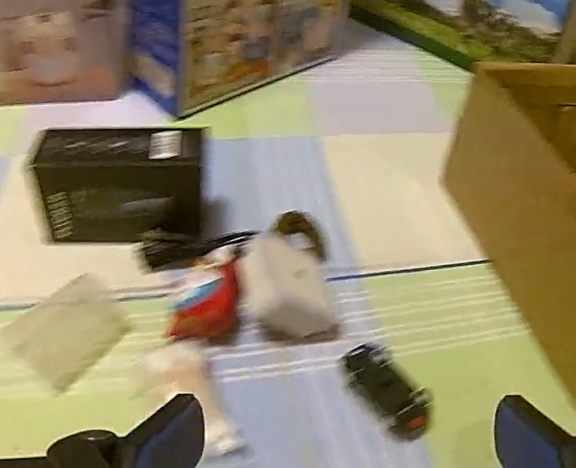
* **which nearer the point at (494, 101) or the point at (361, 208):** the point at (494, 101)
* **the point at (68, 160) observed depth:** 40.6 cm
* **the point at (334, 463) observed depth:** 35.2 cm
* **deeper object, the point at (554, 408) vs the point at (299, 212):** the point at (299, 212)
